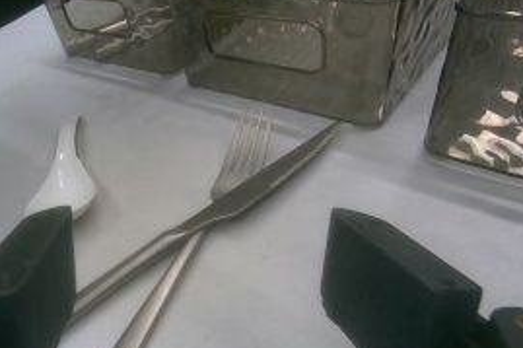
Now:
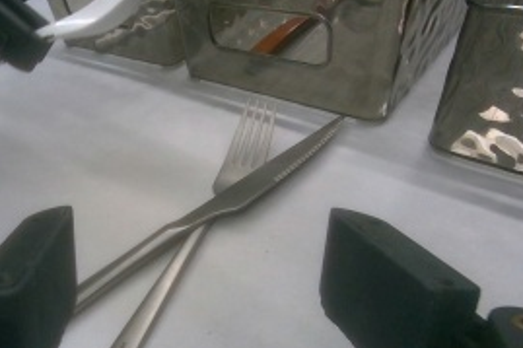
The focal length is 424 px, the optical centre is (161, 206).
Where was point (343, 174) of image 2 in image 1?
[339, 178]
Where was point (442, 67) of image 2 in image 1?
[436, 71]
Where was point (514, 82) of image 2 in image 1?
[507, 86]
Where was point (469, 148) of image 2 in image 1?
[463, 152]
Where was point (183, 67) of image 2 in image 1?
[182, 75]
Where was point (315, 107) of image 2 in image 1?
[312, 113]
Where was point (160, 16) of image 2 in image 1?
[158, 26]
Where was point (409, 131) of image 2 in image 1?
[404, 135]
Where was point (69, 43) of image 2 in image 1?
[69, 53]
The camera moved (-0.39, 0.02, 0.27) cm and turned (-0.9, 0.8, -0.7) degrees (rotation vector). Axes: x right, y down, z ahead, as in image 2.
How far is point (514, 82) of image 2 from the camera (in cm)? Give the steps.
Same point in image 1: (507, 86)
Lens distortion: small
With the camera's turn undone = (507, 86) rotated by (0.9, -0.8, 0.7) degrees = (500, 84)
Disparity in x = 500 − 514 = -14 px
Pixels from centre = 500 − 161 = 339 px
Depth = (focal length × move right − pixels from centre × move ahead) / disparity = (424 × (-0.39) − 339 × 0.27) / (-14) = (-165.36 − 91.53) / (-14) = -256.89 / (-14) = 18.3 cm
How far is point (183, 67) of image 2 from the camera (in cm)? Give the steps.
Same point in image 1: (182, 75)
Lens distortion: small
With the camera's turn undone = (182, 75) rotated by (0.9, -0.8, 0.7) degrees = (178, 68)
Disparity in x = 178 − 183 = -5 px, too small to triangulate
Depth ≈ 34.2 cm
